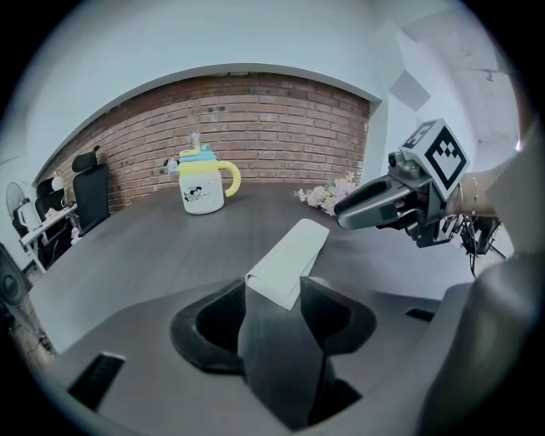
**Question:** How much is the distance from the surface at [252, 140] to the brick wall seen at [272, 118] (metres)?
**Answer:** About 0.184 m apart.

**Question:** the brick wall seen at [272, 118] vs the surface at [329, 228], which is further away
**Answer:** It's the brick wall seen at [272, 118].

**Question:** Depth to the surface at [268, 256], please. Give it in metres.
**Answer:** 0.155 m.

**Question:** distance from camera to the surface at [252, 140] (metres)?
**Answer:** About 0.714 m from the camera.

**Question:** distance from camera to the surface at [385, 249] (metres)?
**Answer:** It's 0.207 m away.

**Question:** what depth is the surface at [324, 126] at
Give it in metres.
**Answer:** Around 0.728 m.

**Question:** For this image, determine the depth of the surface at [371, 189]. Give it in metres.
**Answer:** The depth is 0.179 m.

